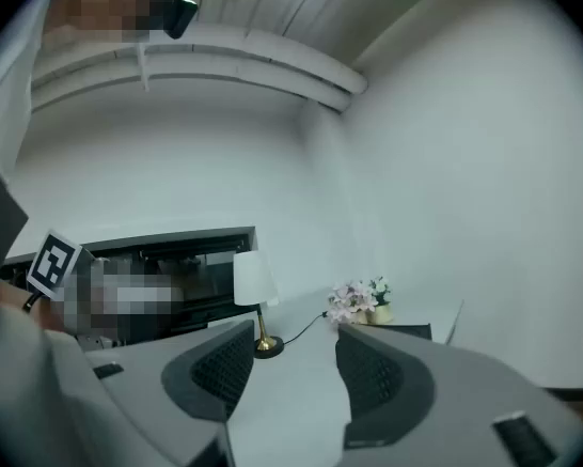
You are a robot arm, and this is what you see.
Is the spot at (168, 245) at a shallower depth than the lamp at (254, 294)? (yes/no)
No.

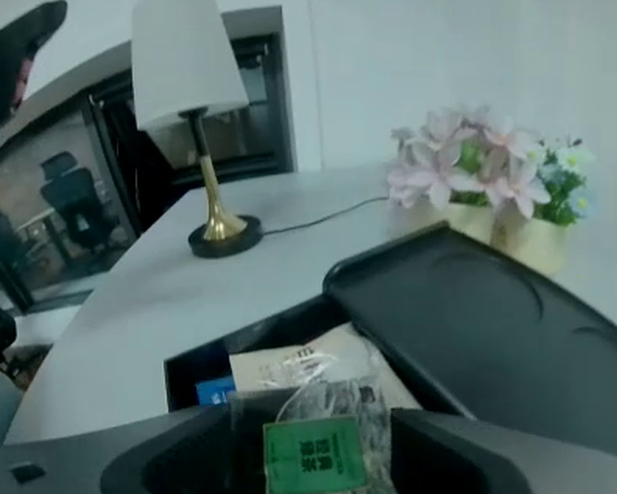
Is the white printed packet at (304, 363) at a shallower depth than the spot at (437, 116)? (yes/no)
Yes.

